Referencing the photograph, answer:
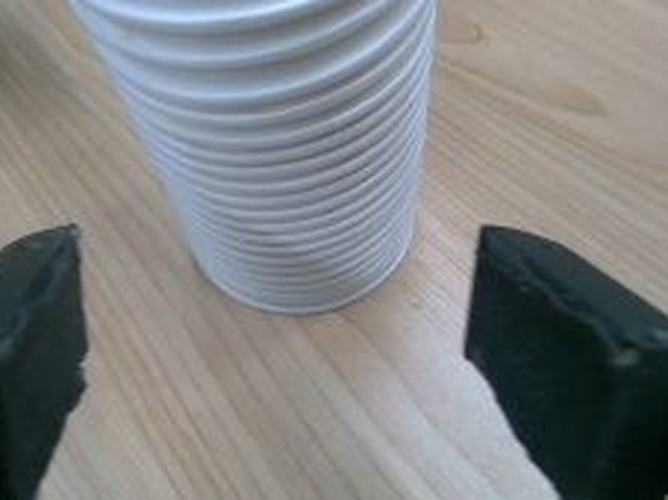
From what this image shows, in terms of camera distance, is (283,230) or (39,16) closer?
(283,230)

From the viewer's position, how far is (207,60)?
104mm

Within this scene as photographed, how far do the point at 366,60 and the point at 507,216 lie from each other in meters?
0.107

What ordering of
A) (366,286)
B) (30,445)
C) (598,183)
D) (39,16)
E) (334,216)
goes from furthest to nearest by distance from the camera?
(39,16) → (598,183) → (366,286) → (334,216) → (30,445)

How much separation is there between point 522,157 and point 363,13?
0.124m

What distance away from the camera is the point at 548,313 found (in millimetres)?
83

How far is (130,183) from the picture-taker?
0.220m

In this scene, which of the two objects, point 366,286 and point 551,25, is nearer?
point 366,286

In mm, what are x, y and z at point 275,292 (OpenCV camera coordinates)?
(-17, 12, 180)

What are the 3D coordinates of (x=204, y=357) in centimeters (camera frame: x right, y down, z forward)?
(-3.9, 3.2, 18.7)

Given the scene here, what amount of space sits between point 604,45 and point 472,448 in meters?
0.150

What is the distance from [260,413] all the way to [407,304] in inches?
2.09

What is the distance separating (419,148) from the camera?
0.526ft

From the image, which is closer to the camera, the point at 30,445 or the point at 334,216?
the point at 30,445

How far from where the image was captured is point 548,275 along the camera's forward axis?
0.086 m

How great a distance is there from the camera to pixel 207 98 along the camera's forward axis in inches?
4.36

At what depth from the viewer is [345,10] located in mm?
104

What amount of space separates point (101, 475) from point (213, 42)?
0.127 m

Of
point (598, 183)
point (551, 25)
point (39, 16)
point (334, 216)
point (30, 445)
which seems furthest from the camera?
point (39, 16)

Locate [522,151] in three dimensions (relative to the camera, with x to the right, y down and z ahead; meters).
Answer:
(0.059, -0.032, 0.218)

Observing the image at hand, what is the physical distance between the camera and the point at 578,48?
0.238m

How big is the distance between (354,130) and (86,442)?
118 millimetres

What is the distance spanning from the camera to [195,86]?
110 millimetres
